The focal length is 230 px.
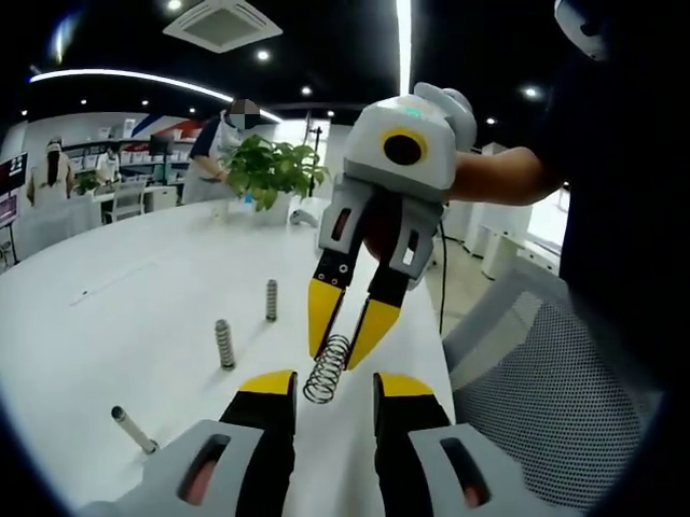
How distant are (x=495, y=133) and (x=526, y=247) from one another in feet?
9.135

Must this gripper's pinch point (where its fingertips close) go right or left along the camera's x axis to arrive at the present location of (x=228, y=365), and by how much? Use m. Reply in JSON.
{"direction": "left", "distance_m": 0.119}

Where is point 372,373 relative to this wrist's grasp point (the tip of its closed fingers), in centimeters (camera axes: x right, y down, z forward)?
(3.1, 5.7, 11.2)

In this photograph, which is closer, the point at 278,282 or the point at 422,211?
the point at 422,211

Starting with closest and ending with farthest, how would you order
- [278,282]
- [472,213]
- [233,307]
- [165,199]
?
[233,307], [278,282], [165,199], [472,213]

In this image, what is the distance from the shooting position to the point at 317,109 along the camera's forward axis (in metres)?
4.226

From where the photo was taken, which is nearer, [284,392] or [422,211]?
[284,392]

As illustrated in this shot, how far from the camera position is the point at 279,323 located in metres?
0.286

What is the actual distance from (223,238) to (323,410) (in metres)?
0.553

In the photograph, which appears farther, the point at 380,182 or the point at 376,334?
the point at 380,182

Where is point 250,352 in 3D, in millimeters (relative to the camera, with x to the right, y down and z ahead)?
(-100, 95, 227)

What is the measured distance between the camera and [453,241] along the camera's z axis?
5.093m

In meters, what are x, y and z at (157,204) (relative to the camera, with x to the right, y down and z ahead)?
(-2.278, -0.786, 2.094)

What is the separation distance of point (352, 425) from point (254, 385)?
12.5 centimetres

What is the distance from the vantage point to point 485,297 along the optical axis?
26.8 cm

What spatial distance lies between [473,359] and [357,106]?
5084mm

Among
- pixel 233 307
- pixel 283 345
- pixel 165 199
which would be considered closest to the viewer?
pixel 283 345

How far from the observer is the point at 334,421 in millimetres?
165

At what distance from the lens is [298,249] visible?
1.895 feet

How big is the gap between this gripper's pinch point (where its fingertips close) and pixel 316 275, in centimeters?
6.2

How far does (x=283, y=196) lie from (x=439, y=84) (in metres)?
3.592

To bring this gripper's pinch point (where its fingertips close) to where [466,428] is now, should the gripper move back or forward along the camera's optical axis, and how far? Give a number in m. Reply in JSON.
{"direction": "back", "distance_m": 0.065}

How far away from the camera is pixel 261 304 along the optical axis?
32.1 cm

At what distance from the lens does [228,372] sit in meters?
0.193

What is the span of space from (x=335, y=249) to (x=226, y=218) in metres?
0.839

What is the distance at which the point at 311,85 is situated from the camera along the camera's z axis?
3.339 meters

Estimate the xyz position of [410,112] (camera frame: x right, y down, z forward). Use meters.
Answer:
(0.039, -0.087, 0.103)
